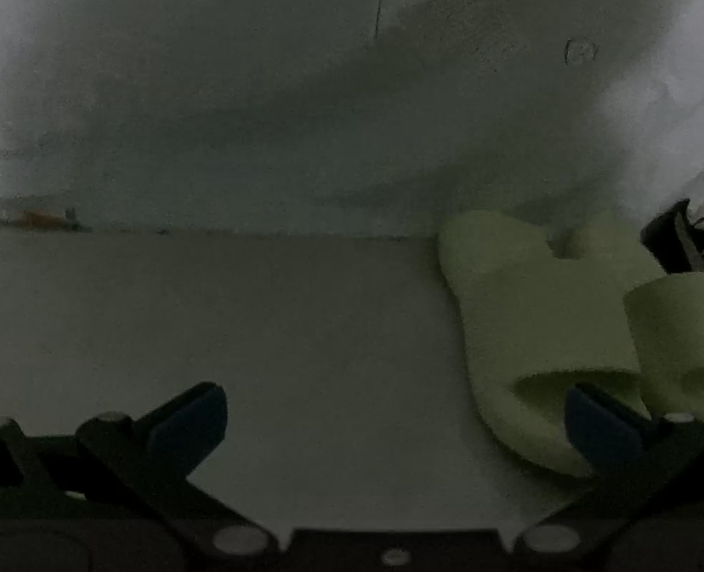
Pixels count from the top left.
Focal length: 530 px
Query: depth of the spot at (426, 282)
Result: 40 centimeters
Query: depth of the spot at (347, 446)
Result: 27 centimeters
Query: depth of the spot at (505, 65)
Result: 32 centimeters
